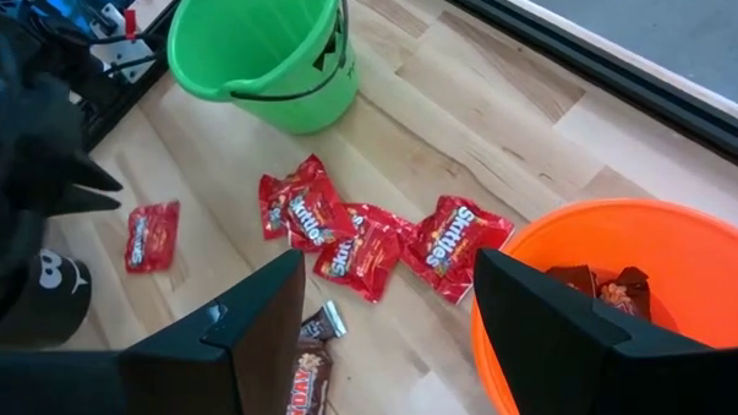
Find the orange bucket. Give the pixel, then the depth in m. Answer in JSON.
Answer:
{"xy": [704, 268], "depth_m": 0.215}

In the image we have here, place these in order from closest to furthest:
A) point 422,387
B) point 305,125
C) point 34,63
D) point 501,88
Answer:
point 422,387
point 501,88
point 305,125
point 34,63

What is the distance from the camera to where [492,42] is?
39.1 cm

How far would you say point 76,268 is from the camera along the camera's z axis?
0.473m

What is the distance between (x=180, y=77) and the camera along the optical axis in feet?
1.081

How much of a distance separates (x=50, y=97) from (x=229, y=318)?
341 mm

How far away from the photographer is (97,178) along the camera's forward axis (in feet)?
1.249

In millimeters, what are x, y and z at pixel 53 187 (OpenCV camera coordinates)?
(-258, -16, 315)

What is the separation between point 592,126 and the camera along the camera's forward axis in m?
0.335

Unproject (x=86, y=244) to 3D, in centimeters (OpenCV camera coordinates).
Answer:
(-36.7, 4.8, 50.5)

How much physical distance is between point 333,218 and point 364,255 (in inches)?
1.76

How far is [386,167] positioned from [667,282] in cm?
23.8

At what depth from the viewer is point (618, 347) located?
0.059 metres

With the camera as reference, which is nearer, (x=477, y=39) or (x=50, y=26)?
(x=477, y=39)

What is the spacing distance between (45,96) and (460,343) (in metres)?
0.380

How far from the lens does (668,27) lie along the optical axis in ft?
3.848

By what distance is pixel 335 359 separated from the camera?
35.2 centimetres

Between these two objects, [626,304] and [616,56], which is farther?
[616,56]
